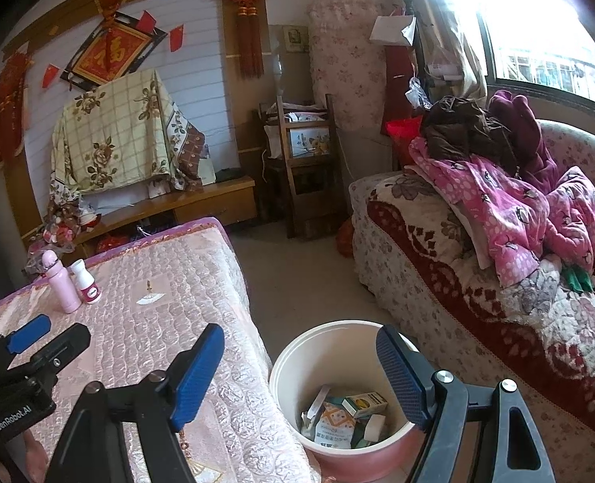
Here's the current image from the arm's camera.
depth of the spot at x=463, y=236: 55.4 cm
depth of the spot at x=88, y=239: 116.8 cm
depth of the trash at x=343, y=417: 42.5 cm
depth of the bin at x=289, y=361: 40.8 cm
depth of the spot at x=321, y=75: 141.1 cm
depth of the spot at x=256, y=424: 21.4 cm
